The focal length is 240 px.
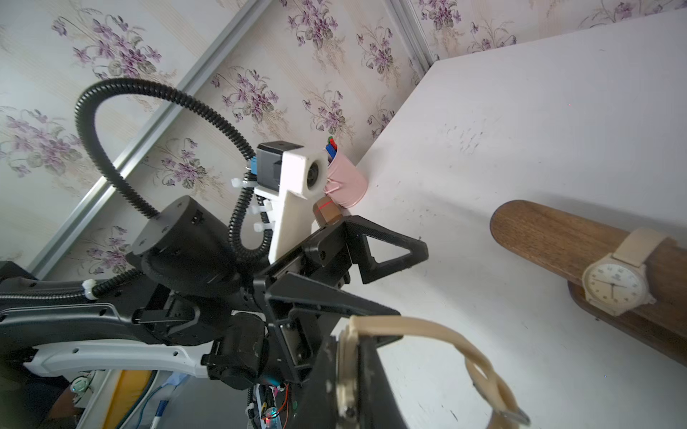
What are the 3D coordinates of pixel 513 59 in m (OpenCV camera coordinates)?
(0.344, -0.293, 0.493)

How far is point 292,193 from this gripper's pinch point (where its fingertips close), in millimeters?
106

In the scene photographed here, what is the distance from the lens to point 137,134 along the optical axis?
18.34 inches

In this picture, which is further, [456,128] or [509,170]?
[456,128]

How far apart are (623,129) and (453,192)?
20.9cm

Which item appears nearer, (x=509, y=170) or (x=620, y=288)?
(x=620, y=288)

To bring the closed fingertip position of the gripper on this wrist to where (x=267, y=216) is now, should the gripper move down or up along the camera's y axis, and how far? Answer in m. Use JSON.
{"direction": "up", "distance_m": 0.048}

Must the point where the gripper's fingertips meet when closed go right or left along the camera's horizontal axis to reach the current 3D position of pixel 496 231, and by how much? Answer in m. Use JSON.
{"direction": "right", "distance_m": 0.158}

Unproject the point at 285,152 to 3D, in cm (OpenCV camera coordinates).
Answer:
(-4.1, -3.9, 16.3)

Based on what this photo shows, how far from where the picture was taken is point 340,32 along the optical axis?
0.613 metres

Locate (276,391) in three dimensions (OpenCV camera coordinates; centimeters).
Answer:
(-11.9, 28.7, 41.4)

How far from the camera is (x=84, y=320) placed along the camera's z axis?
24.1 cm

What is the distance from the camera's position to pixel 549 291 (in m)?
0.264

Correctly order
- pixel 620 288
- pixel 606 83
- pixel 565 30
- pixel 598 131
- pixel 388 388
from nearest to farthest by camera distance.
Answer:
pixel 388 388, pixel 620 288, pixel 598 131, pixel 606 83, pixel 565 30

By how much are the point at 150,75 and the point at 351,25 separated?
46.9cm

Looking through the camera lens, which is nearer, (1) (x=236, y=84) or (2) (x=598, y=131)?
(2) (x=598, y=131)

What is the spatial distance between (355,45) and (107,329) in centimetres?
71.1

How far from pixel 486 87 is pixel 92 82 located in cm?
76.0

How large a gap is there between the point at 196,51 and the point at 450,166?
55.3 centimetres

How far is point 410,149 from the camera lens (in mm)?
556

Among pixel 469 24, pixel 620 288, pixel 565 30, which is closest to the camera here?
pixel 620 288

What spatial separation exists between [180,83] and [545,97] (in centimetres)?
66.8

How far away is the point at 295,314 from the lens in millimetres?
153

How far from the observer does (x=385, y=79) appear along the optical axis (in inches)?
27.81

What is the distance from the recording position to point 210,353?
1.035 ft

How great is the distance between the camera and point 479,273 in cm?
32.0

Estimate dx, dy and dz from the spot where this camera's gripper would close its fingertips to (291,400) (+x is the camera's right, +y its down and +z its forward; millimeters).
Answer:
(-89, 234, 295)
